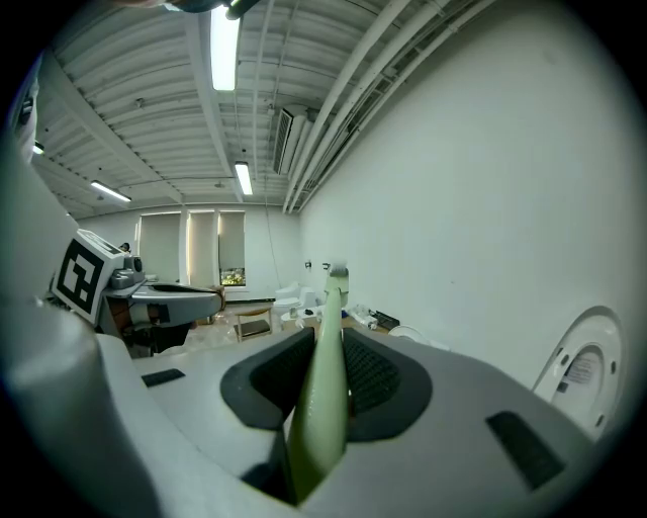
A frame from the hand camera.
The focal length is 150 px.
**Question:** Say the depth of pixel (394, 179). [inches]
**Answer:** ~43.0 inches

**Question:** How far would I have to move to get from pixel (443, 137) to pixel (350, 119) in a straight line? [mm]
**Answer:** ~1079 millimeters

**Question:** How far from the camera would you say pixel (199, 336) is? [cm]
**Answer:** ~190.1 centimeters

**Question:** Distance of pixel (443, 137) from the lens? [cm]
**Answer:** ~65.2 centimeters

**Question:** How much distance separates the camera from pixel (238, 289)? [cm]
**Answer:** ~383.6 centimeters

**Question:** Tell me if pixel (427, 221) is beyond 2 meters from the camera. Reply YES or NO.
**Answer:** NO

